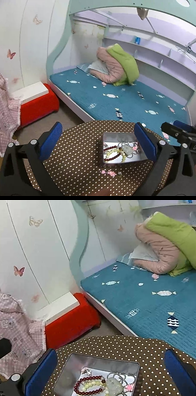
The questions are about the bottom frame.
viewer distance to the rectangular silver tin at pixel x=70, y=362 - 245 mm
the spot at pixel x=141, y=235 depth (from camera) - 1105 mm
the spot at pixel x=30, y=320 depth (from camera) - 1150 mm
